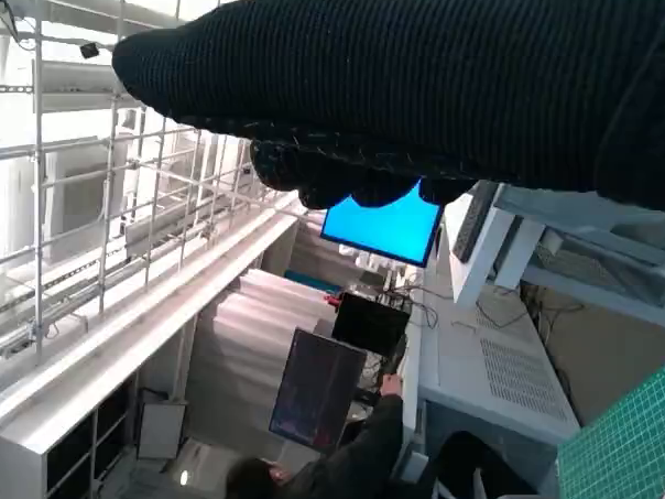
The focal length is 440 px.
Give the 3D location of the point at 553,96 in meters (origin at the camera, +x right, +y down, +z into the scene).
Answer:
(0.027, -0.019, 0.054)

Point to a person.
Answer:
[337, 459]

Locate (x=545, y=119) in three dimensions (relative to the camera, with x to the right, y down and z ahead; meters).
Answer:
(0.027, -0.016, 0.056)

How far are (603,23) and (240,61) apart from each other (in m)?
0.05

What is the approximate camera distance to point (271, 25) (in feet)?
0.21

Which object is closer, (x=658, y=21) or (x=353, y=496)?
(x=658, y=21)

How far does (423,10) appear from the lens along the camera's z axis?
0.190 ft

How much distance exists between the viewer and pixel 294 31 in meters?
0.06

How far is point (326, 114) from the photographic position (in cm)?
6.4

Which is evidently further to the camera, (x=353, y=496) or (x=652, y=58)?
(x=353, y=496)

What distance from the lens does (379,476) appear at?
1177mm

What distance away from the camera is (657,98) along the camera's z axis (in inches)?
1.96

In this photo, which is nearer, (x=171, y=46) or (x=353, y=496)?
(x=171, y=46)

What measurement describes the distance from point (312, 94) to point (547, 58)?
0.03 m

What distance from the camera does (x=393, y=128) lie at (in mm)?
63

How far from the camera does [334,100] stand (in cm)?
6.3
